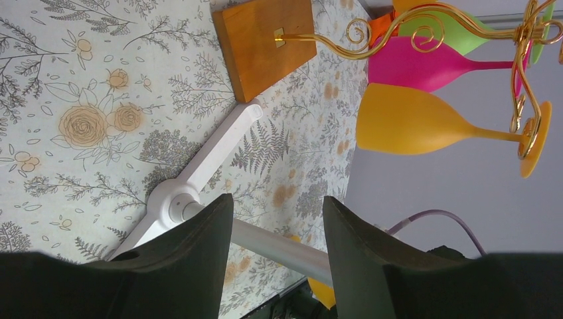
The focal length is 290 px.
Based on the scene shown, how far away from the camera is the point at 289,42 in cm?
45.9

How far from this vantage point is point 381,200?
90.1 cm

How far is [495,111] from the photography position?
0.74m

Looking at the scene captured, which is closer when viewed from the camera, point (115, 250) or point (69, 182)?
point (69, 182)

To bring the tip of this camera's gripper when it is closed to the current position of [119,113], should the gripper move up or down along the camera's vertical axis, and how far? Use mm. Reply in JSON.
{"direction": "up", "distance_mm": 69}

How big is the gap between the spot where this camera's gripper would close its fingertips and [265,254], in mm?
126

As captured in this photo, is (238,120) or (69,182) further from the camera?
(238,120)

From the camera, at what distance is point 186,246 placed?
3.18 inches

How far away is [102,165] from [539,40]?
0.45 meters

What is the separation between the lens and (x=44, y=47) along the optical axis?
0.23m

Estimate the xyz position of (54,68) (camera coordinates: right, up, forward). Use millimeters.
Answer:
(-192, 79, 236)

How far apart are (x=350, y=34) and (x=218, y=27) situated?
43.5 cm

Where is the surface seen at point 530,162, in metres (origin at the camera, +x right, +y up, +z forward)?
(0.229, 0.000, 0.261)

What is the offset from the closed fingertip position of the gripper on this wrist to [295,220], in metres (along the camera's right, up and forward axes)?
(0.031, -0.114, 0.500)

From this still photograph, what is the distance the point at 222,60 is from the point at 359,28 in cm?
45.0

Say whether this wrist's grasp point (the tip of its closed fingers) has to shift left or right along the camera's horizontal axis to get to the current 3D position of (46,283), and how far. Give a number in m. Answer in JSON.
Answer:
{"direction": "left", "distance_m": 0.028}

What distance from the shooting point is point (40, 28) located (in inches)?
8.84

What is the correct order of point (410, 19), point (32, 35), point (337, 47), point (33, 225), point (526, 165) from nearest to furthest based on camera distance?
point (32, 35), point (33, 225), point (526, 165), point (410, 19), point (337, 47)

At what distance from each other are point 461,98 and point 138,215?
83.1cm

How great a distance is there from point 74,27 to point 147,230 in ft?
0.69

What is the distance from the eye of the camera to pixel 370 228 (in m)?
0.10

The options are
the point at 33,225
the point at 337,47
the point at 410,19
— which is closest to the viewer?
the point at 33,225

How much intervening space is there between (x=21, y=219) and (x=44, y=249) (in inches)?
1.40

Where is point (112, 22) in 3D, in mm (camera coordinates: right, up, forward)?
(-160, 132, 265)

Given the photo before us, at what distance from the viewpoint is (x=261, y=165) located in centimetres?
50.0

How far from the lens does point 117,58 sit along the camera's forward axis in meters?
0.28

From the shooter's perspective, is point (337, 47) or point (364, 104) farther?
point (337, 47)
